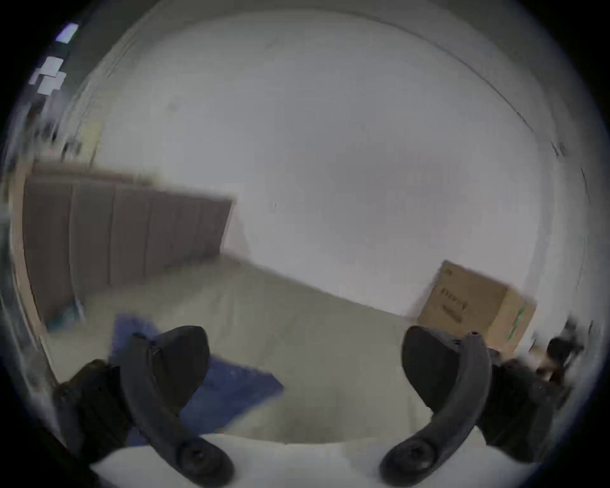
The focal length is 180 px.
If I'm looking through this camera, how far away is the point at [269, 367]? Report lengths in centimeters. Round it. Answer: 42cm.
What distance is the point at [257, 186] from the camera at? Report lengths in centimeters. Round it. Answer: Looks like 109cm.
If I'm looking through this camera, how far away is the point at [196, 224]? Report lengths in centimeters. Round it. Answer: Somewhere near 78cm.
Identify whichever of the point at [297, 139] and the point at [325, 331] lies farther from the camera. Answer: The point at [297, 139] is deeper.
